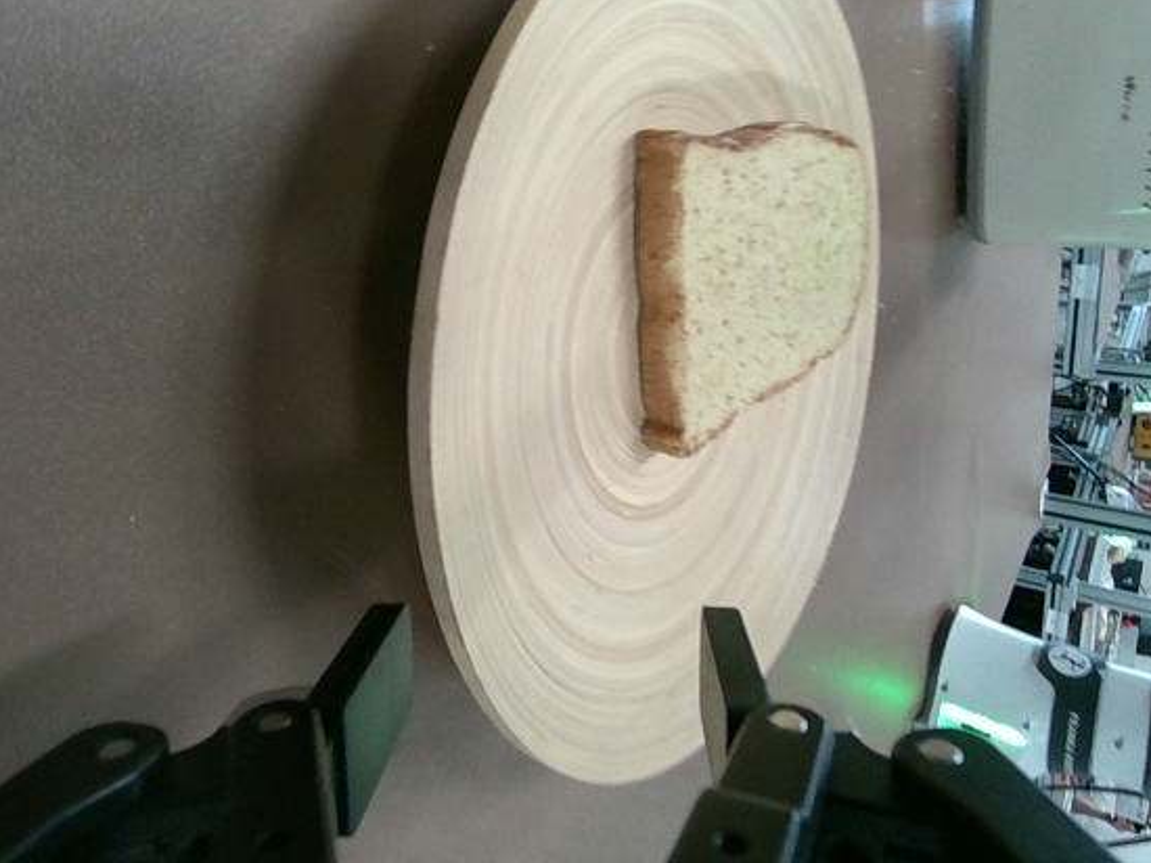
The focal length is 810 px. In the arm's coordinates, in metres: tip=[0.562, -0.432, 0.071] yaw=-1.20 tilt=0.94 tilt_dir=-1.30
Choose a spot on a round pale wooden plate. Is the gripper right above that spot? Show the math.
Round pale wooden plate: at (578, 547)
Spot straight below the gripper: (317, 580)
Offset right in the image ~ 0.087 m
Offset up in the image ~ -0.016 m (measured in the arm's xy plane; from this camera angle, the point appears above the landing spot)
Image right, in the arm's axes = (cos(yaw), sin(yaw)) = (cos(-1.20), sin(-1.20)) = (0.362, -0.932)
Image up, in the arm's axes = (-sin(yaw), cos(yaw)) = (0.932, 0.362)
Move = offset right * image right + offset up * image up = 0.087 * (0.362, -0.932) + (-0.016) * (0.932, 0.362) = (0.017, -0.087) m
Goal = tip + move = (0.562, -0.432) + (0.017, -0.087) = (0.579, -0.519) m
Distance to move = sqrt(0.017**2 + (-0.087)**2) = 0.089 m
Lined up (within 0.02 m)? 0.089 >= 0.02, so no
